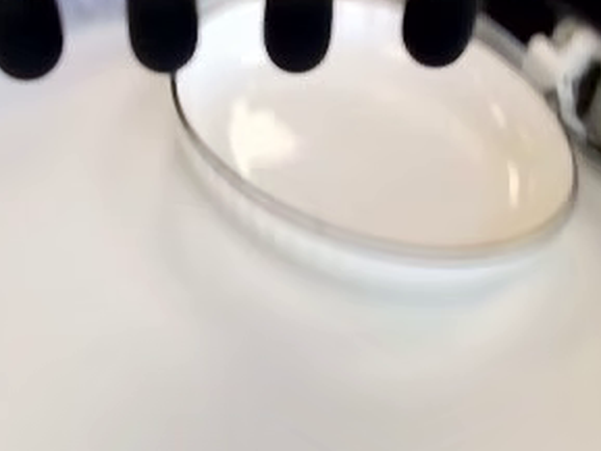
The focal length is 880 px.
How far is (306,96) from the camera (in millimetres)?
395

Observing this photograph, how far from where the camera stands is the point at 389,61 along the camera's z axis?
42.6cm

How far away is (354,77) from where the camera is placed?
41.3 cm

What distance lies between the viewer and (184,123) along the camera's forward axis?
34.9 cm

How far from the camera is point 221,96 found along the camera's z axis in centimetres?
37.6

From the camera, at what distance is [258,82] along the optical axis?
392 mm

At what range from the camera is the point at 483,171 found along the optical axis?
15.31 inches

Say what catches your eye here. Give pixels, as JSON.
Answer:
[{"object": "plate", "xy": [381, 156]}]

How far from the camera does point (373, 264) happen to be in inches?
12.55
